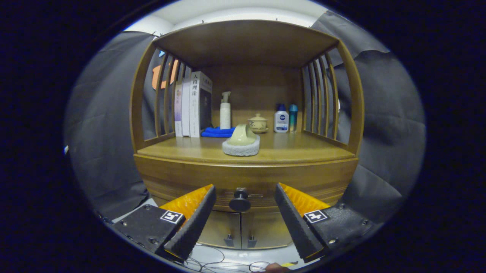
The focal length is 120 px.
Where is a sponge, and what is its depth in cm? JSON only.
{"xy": [242, 149], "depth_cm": 21.9}
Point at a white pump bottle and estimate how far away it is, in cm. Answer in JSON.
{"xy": [225, 112], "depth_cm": 48.5}
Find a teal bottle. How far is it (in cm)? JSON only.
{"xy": [293, 116], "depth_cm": 50.3}
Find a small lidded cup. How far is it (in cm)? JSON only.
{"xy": [258, 123], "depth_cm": 45.7}
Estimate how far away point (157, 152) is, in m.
0.219
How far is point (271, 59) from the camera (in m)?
0.404
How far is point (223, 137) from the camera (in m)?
0.394
